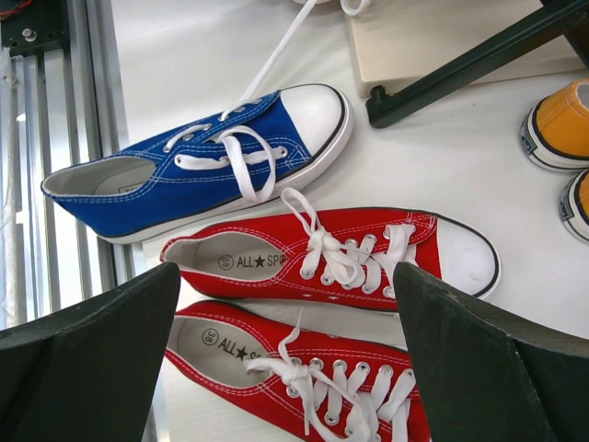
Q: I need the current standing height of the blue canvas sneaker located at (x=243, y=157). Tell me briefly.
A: It's 0.072 metres tall.
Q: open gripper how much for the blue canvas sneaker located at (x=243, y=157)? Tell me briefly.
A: That'd be about 0.078 metres.
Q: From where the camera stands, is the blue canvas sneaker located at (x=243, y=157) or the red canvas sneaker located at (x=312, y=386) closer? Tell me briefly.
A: The red canvas sneaker, by the look of it.
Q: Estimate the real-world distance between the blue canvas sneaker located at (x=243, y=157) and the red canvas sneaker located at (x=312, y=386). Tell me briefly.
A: About 0.173 metres.
